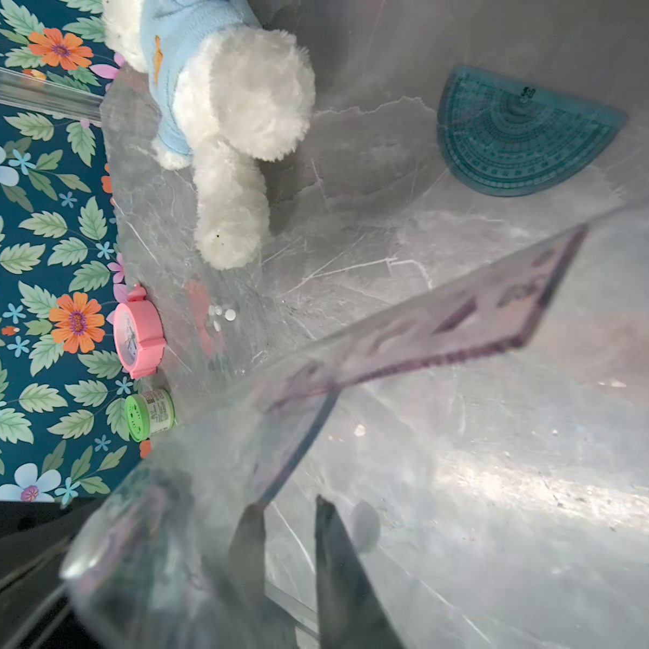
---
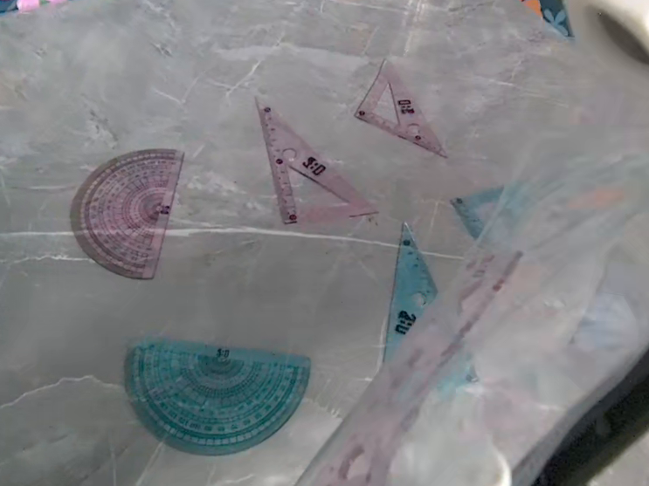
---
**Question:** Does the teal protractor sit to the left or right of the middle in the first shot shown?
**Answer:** Right.

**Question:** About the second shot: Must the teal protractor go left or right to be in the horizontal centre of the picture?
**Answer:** Right.

